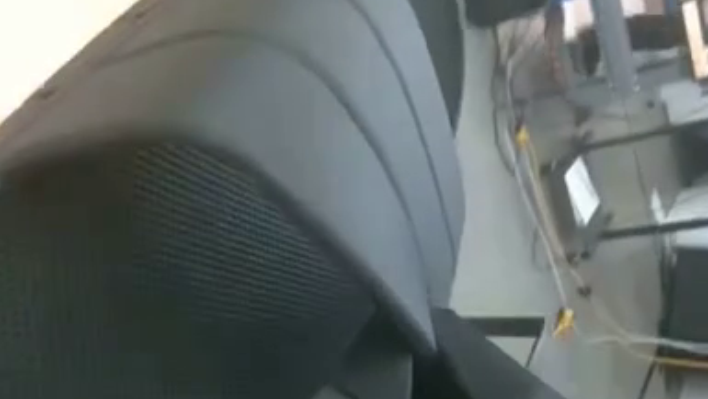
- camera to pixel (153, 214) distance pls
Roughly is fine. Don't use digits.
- Ten centimetres
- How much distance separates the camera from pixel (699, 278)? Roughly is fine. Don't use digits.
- Three hundred fifty-one centimetres
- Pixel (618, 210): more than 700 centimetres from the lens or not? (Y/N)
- N
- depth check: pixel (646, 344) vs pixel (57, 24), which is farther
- Pixel (646, 344)
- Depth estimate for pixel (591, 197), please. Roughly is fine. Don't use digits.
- Two hundred sixty-nine centimetres
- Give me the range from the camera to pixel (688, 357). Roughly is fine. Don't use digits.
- Three hundred fifty-three centimetres
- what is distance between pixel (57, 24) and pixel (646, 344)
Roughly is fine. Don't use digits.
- Three hundred seventy-eight centimetres
